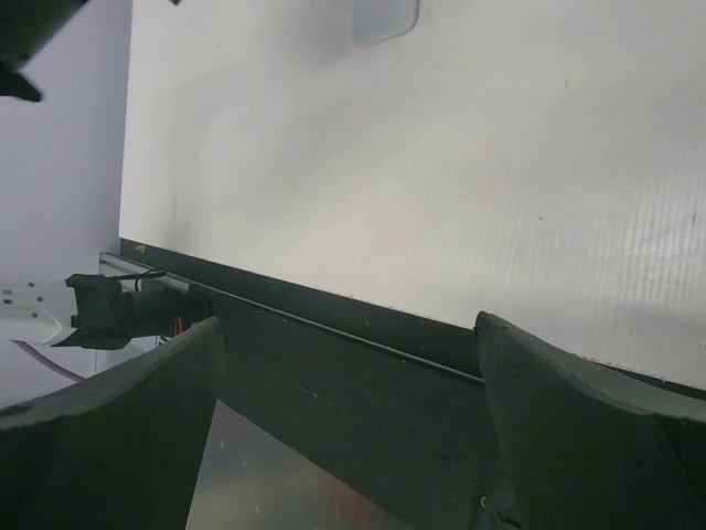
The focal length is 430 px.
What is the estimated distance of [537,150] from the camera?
0.916ft

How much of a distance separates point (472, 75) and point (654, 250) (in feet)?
0.56

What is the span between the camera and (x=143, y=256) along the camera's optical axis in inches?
27.42

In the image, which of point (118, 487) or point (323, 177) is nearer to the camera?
point (118, 487)

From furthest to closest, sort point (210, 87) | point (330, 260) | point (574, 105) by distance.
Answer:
point (210, 87)
point (330, 260)
point (574, 105)

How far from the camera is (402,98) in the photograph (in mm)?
351

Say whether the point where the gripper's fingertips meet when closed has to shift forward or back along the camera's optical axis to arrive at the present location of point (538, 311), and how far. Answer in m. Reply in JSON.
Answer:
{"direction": "forward", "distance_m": 0.130}

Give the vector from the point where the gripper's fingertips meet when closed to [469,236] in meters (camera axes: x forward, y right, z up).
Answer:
(0.163, 0.085, 0.042)

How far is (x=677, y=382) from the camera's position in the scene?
0.760 feet

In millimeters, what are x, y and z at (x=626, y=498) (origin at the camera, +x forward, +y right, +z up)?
(68, 44, -36)

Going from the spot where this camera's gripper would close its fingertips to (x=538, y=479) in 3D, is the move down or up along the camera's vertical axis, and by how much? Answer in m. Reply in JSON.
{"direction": "down", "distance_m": 0.031}

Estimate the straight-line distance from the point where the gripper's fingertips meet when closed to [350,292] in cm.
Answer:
24.1

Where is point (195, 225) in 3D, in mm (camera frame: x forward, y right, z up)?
(576, -213, 60)

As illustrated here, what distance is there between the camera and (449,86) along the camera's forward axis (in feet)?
1.06

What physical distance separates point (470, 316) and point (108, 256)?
28.19 inches

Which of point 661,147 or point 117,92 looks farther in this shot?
point 117,92

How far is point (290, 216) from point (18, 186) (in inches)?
21.45

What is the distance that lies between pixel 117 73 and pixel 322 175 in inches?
22.06

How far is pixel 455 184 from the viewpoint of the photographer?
319 millimetres

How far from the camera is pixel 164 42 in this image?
0.64 m

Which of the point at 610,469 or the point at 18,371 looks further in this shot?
the point at 18,371

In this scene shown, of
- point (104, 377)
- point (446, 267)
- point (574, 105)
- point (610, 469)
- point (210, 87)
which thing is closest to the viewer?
point (610, 469)

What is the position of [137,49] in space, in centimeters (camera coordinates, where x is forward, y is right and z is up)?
(70.5, -35.9, 36.7)

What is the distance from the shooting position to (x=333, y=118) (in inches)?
15.88

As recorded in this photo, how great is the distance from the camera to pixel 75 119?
718 mm

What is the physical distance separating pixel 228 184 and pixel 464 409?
374mm

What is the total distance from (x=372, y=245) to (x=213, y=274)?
0.880 feet
